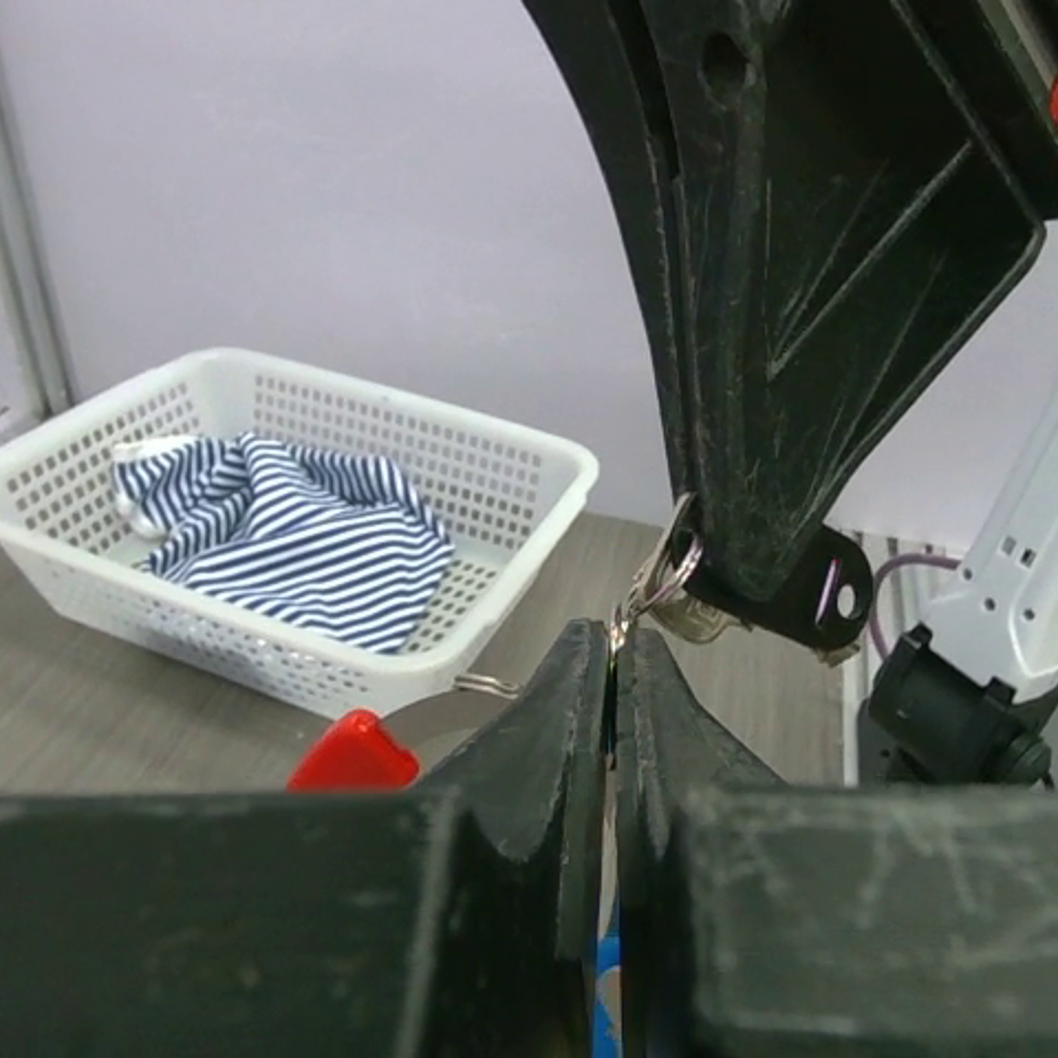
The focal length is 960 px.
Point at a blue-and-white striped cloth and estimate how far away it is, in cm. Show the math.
Position in the image: (292, 532)
Opposite edges: (113, 467), (443, 577)
Apparent span = sqrt((443 - 113)^2 + (577 - 467)^2) = 348 px
Physical span: about 24.6 cm
Distance = focal length * physical span / apparent span = 960 * 24.6 / 348 = 67.9 cm
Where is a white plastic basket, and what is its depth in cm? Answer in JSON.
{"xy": [536, 472], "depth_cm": 69.3}
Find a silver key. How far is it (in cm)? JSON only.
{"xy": [684, 616], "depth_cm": 16.0}
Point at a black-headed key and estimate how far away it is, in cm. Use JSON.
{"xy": [829, 598], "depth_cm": 17.2}
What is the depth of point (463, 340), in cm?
78.4
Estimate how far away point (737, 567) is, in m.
0.152
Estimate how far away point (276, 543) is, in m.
0.637
